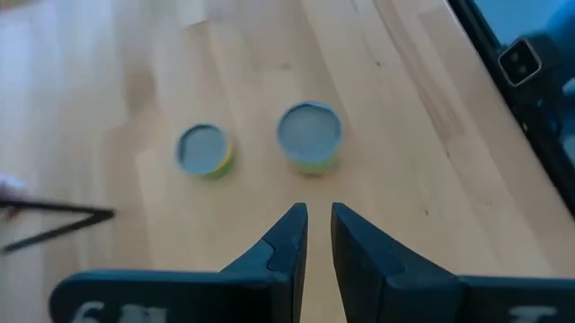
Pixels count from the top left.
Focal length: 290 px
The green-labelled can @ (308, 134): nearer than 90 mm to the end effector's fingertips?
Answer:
No.
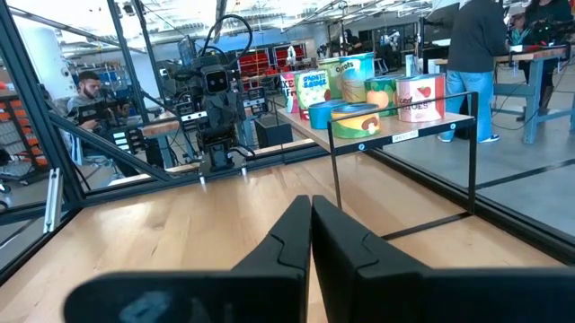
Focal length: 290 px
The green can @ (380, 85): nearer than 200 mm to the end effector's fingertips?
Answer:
No.
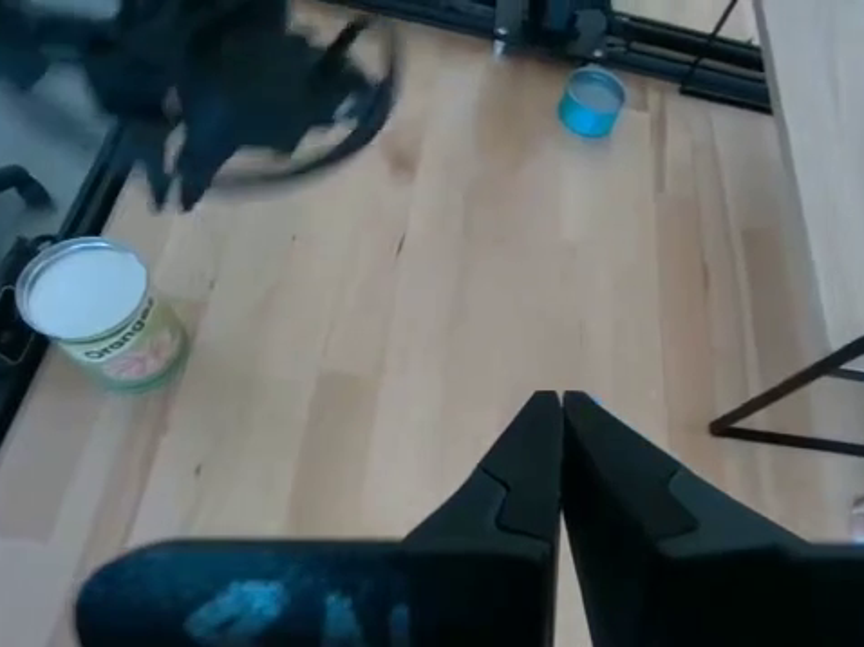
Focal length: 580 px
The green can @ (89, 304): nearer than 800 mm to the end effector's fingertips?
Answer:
Yes.
